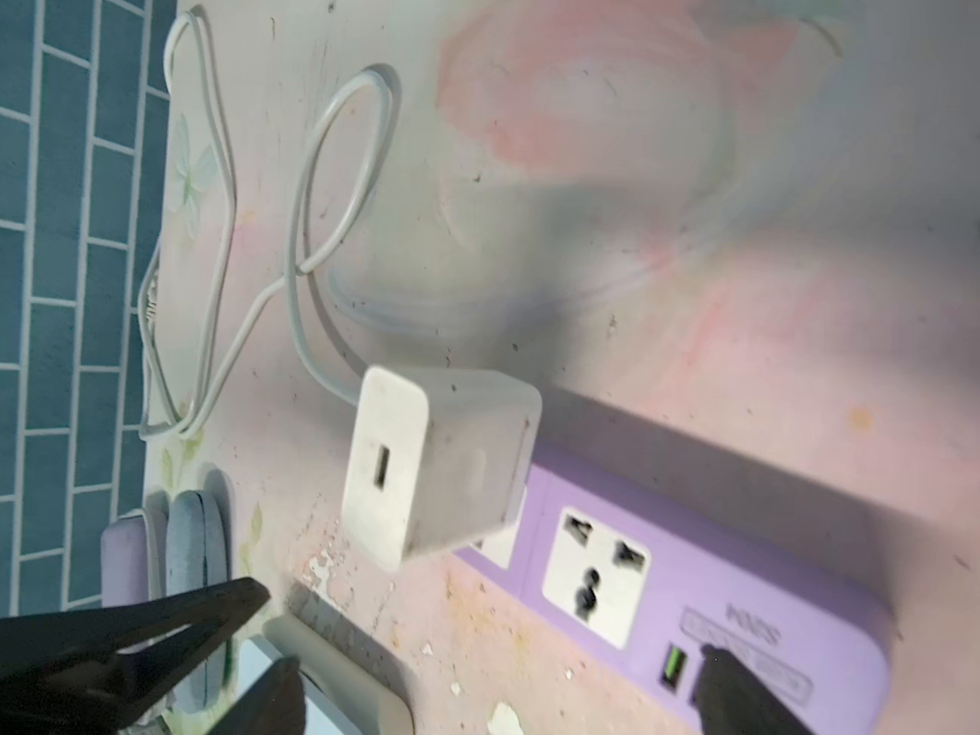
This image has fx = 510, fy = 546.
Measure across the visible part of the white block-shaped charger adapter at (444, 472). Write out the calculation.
True size: about 6.2 cm
Edge pixels: (349, 455), (523, 486)
Size in pixels = sqrt((523 - 349)^2 + (486 - 455)^2) = 177 px
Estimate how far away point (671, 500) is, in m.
0.185
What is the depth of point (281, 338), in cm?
36.0
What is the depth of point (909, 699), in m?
0.143
